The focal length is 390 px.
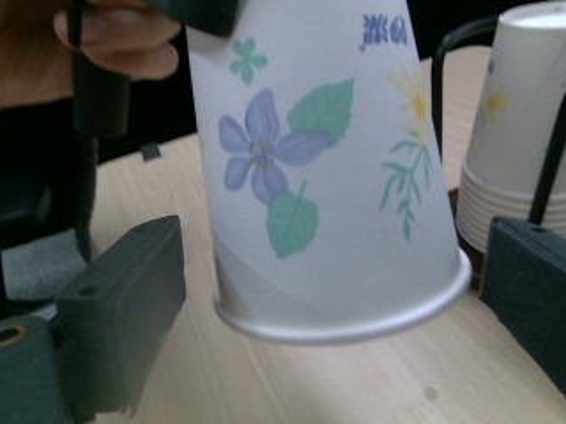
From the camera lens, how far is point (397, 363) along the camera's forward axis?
0.193m

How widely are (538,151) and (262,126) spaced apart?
15.9cm

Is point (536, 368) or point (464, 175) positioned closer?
point (536, 368)

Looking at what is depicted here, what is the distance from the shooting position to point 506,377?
17.6cm

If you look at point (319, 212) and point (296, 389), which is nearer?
point (319, 212)

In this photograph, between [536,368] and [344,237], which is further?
[536,368]

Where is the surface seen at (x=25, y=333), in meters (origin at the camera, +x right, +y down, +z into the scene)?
(-0.041, 0.019, 0.062)

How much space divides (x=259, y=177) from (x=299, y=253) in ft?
0.061

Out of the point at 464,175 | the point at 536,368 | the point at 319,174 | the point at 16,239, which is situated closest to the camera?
the point at 319,174

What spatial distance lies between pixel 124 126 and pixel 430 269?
162 mm

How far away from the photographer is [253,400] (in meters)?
0.193

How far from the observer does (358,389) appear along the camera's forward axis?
0.186 meters

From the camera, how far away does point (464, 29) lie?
20.8cm

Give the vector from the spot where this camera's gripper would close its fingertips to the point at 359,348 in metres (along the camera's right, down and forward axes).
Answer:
(0.028, 0.067, 0.092)

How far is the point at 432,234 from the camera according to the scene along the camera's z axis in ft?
0.283

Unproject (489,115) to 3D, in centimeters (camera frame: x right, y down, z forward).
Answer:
(10.5, -4.9, 19.1)

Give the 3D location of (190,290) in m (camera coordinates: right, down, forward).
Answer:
(-0.063, 0.054, 0.266)

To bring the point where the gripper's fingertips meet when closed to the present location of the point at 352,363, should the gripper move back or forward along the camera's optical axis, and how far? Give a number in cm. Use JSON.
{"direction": "forward", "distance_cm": 8.6}

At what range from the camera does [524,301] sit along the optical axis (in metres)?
0.080

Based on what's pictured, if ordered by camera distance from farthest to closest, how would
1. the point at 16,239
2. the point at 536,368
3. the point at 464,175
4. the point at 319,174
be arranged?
the point at 16,239, the point at 464,175, the point at 536,368, the point at 319,174

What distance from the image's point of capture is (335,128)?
0.255 feet

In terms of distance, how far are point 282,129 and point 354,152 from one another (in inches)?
0.61

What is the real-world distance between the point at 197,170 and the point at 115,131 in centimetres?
22.3

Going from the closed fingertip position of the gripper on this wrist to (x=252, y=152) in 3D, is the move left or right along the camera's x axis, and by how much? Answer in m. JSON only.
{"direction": "left", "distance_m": 0.020}

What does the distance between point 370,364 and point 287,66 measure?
0.546 ft

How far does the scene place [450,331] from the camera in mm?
202

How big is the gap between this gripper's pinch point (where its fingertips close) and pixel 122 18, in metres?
0.110
